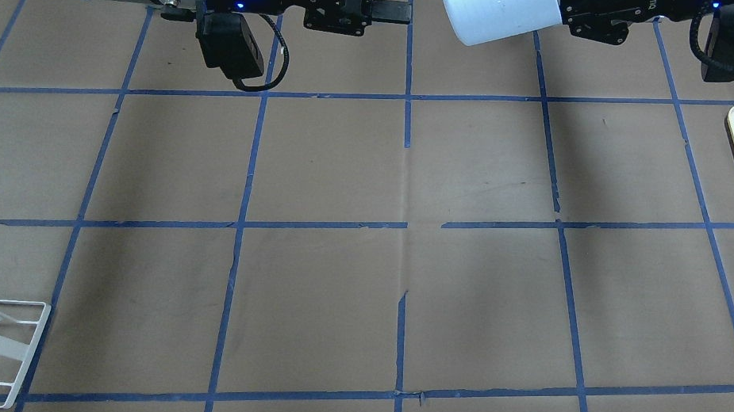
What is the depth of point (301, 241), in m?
0.830
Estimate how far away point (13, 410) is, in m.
0.698
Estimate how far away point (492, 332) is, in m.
0.775
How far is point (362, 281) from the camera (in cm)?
80.2
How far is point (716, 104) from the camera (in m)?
0.990
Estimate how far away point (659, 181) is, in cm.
90.8
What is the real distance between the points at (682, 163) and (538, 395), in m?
0.450
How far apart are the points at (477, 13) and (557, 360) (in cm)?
53.2
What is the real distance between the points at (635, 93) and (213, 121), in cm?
73.5
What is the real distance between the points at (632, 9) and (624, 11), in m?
0.007
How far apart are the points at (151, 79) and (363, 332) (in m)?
0.578
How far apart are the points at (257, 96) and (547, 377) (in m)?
0.643
